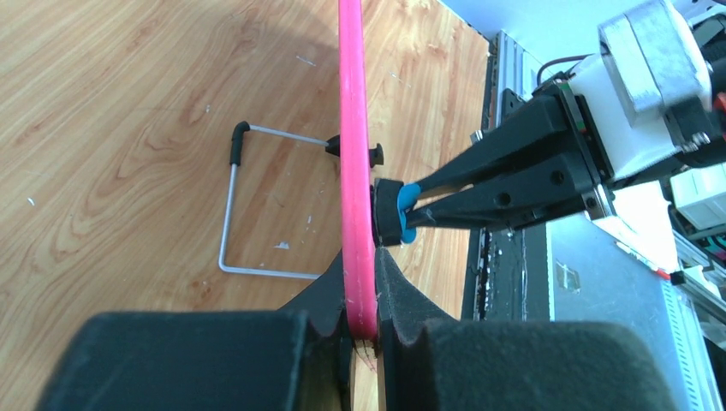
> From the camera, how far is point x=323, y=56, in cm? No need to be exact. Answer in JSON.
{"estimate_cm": 49}
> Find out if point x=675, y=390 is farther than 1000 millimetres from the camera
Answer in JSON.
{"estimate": false}
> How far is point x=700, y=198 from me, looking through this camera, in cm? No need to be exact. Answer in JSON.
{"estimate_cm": 310}
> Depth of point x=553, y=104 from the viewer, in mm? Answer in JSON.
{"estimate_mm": 192}
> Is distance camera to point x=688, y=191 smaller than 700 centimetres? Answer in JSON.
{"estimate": true}
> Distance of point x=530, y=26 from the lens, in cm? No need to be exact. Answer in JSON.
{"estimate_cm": 82}
